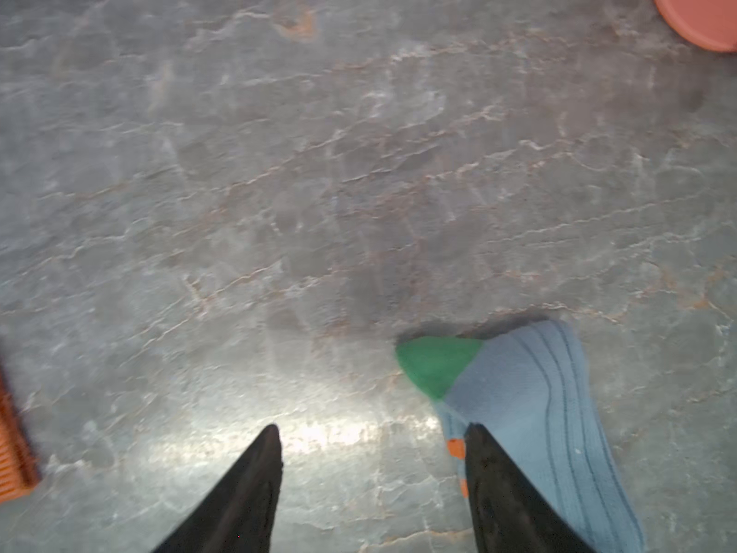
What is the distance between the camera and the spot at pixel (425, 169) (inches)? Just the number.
6.4

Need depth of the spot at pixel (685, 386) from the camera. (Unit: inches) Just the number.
6.8

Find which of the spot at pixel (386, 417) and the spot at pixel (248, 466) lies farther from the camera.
spot at pixel (386, 417)

